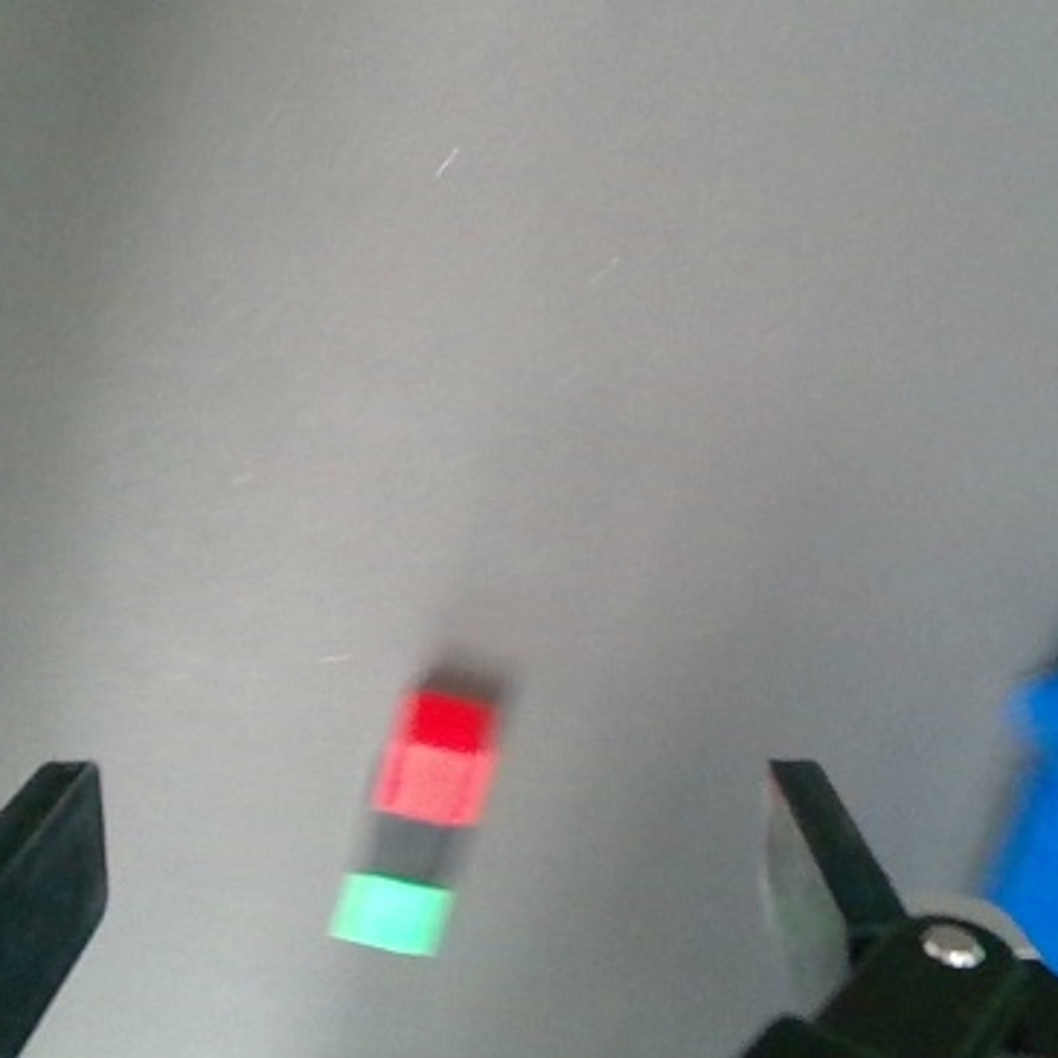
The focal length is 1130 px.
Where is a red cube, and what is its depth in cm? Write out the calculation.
Pixel: (440, 751)
Endpoints: (424, 822), (455, 698)
Span in the image = sqrt((455 - 424)^2 + (822 - 698)^2) = 128 px
Actual span ≈ 5.1 cm
Depth = focal length * actual span / span in the image = 1130 * 5.1 / 128 = 45.0 cm
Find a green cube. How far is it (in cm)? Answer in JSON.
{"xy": [382, 911], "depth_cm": 46.6}
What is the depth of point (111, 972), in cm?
50.8
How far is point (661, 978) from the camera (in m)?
0.510
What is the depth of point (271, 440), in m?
0.439
